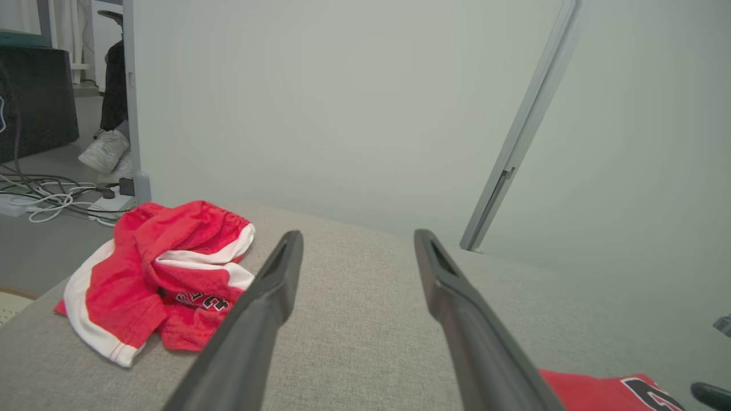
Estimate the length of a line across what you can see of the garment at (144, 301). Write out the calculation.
True size ≈ 19.1 cm
Edges: (103, 355), (218, 207)
Size in pixels = √((218 − 103)² + (355 − 207)²) = 187 px
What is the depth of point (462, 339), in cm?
6.8
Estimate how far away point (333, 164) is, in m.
0.776
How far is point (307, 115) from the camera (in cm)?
72.6
